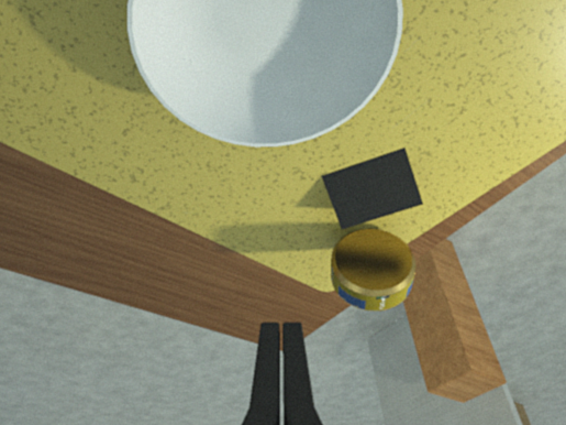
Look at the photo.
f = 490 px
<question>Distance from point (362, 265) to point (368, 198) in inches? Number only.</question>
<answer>2.8</answer>
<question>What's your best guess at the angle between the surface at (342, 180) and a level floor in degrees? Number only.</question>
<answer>29</answer>
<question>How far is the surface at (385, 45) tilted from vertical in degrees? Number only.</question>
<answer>29</answer>
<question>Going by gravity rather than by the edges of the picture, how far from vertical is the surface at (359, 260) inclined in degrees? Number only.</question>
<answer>0</answer>
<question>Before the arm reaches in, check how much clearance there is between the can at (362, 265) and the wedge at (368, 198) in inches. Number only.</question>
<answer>1.2</answer>
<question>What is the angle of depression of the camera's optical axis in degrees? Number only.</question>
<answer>43</answer>
